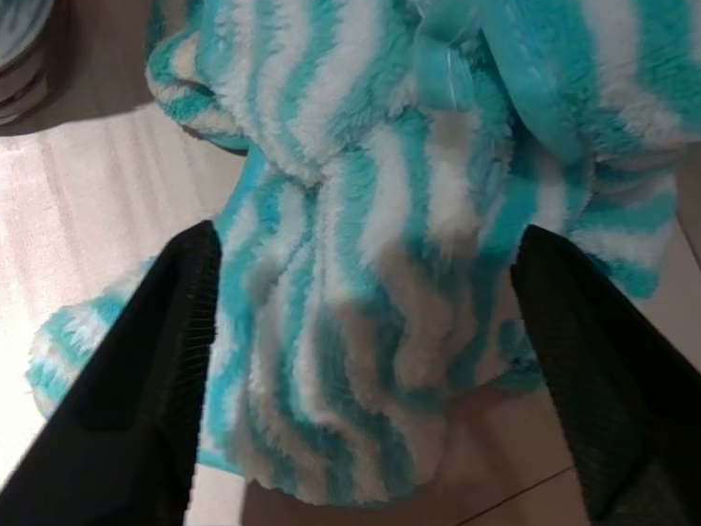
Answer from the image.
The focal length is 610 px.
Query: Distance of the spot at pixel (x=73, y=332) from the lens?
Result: 7 inches
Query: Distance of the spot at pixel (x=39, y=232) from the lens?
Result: 8 inches
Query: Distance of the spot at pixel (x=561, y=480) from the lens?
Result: 9 inches
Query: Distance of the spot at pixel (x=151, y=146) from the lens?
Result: 8 inches
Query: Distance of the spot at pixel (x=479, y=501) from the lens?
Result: 9 inches
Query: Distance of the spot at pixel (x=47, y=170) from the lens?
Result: 8 inches
